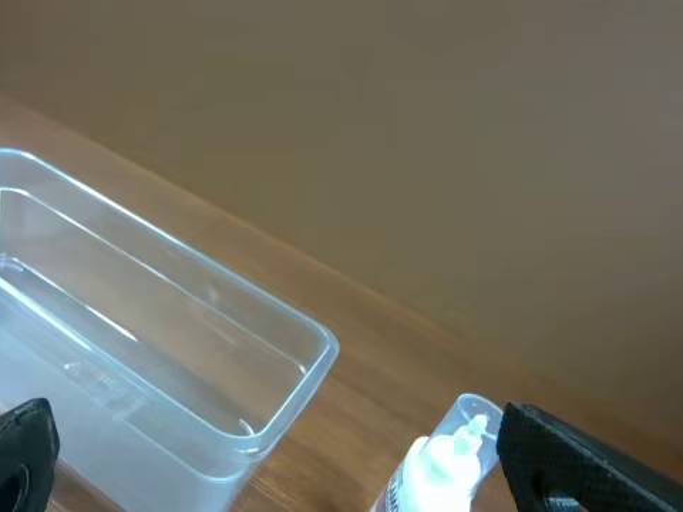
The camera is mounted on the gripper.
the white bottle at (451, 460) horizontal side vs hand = Right
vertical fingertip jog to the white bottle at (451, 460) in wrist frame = Down 110 millimetres
